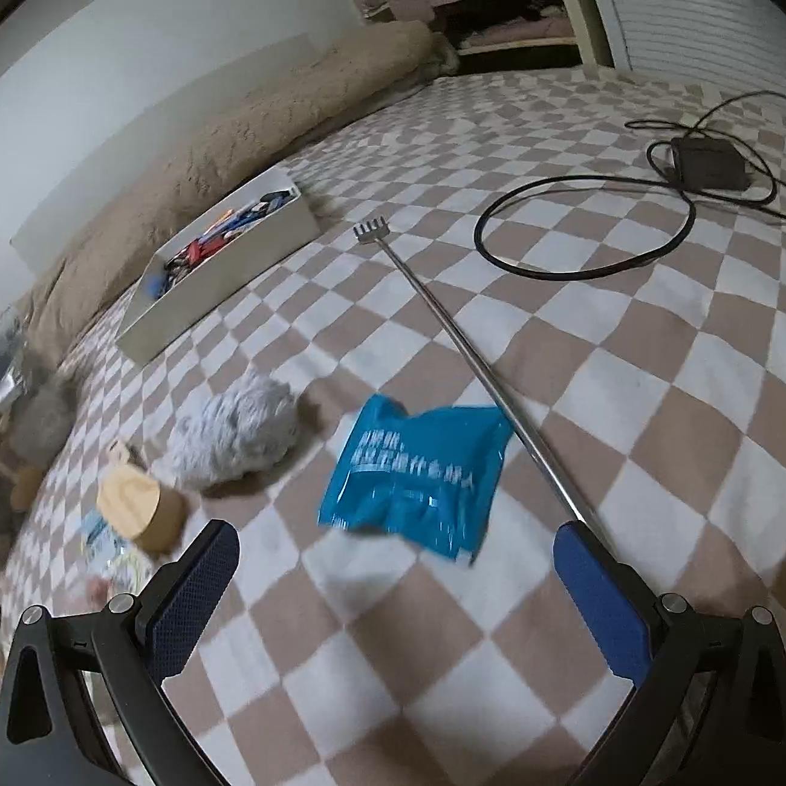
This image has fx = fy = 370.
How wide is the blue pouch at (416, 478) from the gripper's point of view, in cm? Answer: A gripper closing on the blue pouch at (416, 478) needs an opening of about 6.3 cm.
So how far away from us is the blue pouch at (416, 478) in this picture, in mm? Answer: From the lens, the blue pouch at (416, 478) is about 132 mm away.
